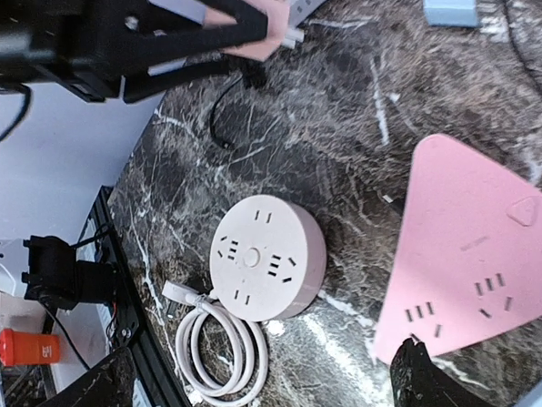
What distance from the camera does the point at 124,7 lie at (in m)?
0.10

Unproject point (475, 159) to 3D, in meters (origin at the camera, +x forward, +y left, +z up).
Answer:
(0.140, -0.108, 0.023)

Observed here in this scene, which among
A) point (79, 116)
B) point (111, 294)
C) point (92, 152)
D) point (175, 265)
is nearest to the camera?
point (175, 265)

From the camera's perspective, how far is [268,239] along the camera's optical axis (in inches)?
9.18

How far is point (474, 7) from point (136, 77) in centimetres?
24.3

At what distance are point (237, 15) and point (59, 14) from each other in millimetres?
79

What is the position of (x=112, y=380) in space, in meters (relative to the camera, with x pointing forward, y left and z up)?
(0.074, 0.047, -0.052)

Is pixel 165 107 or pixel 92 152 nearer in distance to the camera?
pixel 165 107

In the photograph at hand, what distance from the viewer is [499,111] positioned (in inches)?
6.74

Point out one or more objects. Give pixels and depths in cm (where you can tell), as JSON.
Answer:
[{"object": "coiled white cord", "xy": [220, 354]}, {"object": "round pink socket", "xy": [265, 258], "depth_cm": 23.1}]

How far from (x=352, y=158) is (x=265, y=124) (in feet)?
0.35

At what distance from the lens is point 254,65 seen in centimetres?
33.9

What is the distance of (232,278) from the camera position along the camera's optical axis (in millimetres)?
247

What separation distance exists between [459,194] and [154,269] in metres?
0.35

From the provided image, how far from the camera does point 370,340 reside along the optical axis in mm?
196

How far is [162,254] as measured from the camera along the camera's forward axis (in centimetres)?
36.8

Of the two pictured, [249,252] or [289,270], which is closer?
[289,270]

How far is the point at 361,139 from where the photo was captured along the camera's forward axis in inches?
9.30
